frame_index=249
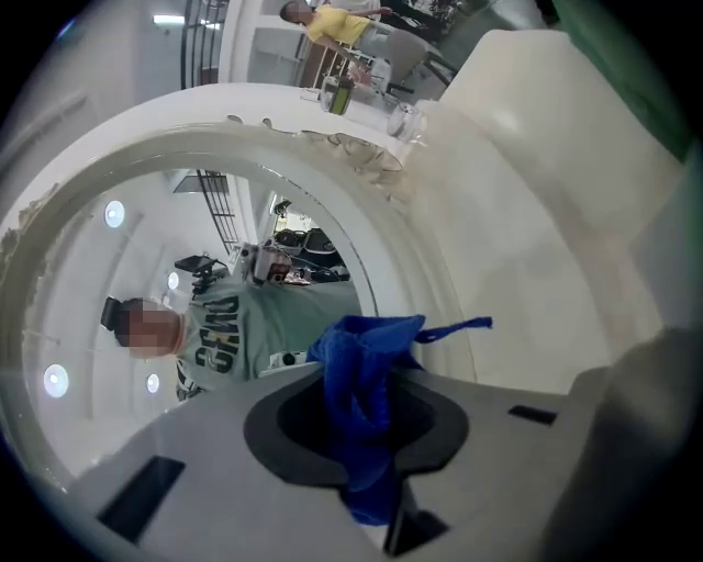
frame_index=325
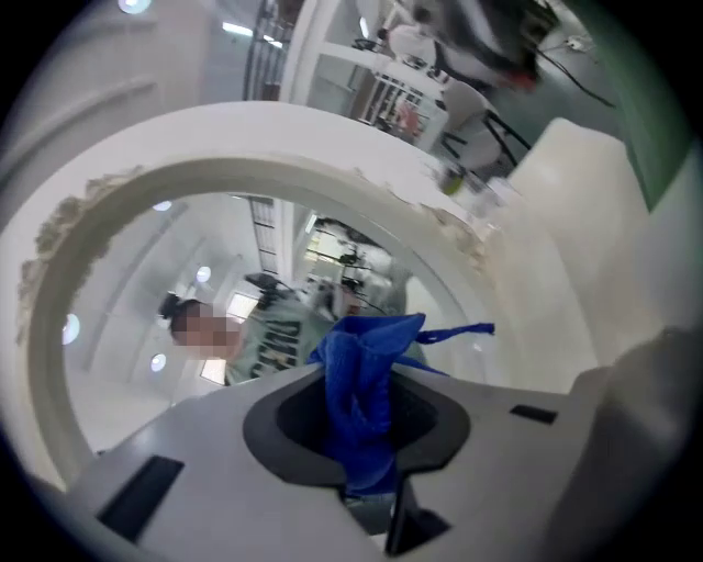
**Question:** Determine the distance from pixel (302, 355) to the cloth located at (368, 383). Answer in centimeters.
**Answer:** 41.2 centimetres.

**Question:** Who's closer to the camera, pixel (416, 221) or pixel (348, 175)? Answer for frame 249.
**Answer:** Pixel (348, 175).

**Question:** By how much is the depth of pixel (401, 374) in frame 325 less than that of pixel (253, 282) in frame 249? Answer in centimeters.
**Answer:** 28.8 centimetres.

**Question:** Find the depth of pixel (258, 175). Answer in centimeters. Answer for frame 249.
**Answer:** 18.1 centimetres.

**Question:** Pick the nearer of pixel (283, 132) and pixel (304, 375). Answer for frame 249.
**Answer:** Pixel (304, 375).

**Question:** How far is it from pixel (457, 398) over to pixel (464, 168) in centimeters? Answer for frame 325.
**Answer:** 31.9 centimetres.

